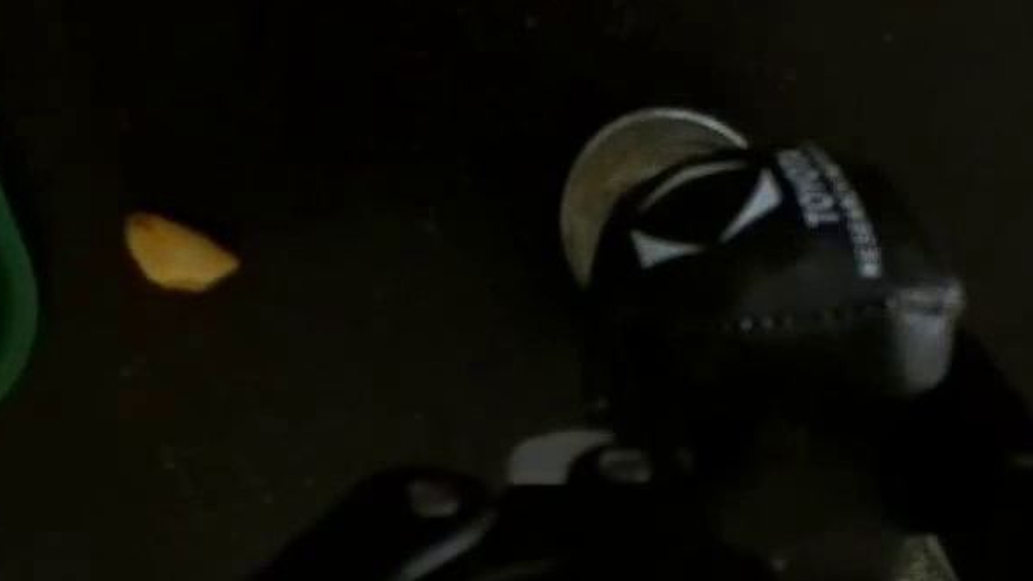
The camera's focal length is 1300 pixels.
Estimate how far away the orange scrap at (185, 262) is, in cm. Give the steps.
Real size ≈ 1.5 cm
Edge pixels: (123, 236), (226, 280)
Size in pixels = √((226 − 123)² + (280 − 236)²) = 112 px
Depth = focal length × real size / size in pixels = 1300 × 1.5 / 112 = 17.4 cm
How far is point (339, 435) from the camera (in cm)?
20.5
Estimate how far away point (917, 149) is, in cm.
21.0
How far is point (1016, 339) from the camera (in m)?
0.227
